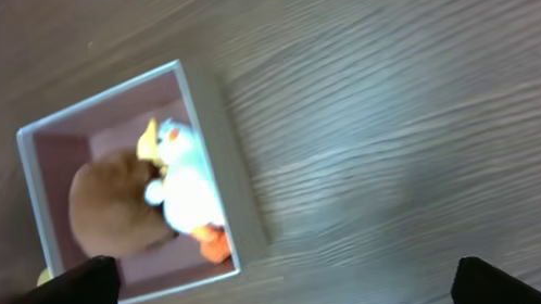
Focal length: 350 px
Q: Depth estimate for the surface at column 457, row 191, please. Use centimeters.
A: Looks like 32.8 centimeters.
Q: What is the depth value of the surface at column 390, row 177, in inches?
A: Around 13.6 inches.
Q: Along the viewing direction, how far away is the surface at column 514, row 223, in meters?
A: The camera is 0.314 meters from the surface at column 514, row 223.
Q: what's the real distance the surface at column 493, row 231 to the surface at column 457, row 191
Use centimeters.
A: 4.8 centimeters or so.
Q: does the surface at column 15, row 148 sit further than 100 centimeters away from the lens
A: no
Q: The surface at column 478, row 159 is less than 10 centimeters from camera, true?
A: no
